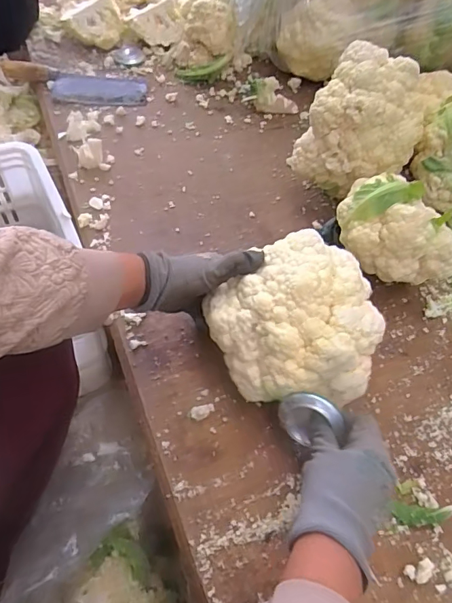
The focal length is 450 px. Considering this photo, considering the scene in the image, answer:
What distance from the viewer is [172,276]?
17.36 inches

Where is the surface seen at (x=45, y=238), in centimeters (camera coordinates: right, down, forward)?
(-14.5, -5.1, 36.2)

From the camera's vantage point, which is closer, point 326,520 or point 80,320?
point 326,520

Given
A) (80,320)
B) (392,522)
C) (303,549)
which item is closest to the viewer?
(303,549)

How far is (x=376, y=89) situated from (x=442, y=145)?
0.459 feet

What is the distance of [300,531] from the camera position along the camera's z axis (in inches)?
12.59

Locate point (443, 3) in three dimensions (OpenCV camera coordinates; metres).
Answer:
(0.365, -0.500, 0.755)

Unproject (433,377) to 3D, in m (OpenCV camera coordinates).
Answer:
(0.238, 0.087, 0.515)

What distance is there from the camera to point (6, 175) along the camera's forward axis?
678 mm

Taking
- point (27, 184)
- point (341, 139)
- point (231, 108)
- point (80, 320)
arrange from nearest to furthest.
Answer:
point (80, 320) < point (341, 139) < point (27, 184) < point (231, 108)

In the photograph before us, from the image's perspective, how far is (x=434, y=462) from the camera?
455 millimetres

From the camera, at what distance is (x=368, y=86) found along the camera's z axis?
55.9 centimetres

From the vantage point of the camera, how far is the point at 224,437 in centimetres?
45.8

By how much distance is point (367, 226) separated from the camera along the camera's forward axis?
1.715 feet

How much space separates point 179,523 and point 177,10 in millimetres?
929

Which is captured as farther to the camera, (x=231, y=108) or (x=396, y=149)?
(x=231, y=108)

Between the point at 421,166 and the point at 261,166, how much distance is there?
0.786 feet

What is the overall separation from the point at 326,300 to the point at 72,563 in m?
0.366

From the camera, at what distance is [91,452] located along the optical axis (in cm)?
52.2

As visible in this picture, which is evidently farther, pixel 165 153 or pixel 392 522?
pixel 165 153

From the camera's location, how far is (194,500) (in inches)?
16.53

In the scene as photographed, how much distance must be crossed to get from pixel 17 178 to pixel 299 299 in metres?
0.509
